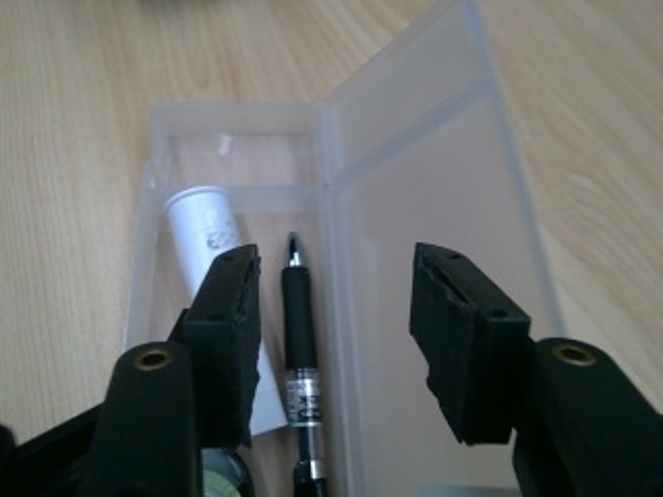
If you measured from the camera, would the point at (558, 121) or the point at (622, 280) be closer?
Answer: the point at (622, 280)
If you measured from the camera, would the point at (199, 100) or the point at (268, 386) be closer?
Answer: the point at (268, 386)
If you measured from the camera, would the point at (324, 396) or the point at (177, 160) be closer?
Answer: the point at (324, 396)
